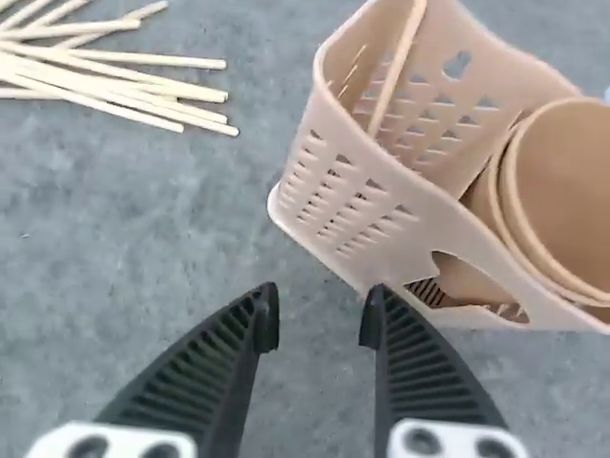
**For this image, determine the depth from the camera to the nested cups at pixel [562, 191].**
Around 190 millimetres.

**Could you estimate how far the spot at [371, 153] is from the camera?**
The camera is 151 millimetres from the spot at [371, 153].

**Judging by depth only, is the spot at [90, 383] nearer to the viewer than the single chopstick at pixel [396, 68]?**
No

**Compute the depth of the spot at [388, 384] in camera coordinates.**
The depth is 93 millimetres.

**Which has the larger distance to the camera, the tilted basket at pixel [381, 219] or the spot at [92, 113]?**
Probably the spot at [92, 113].

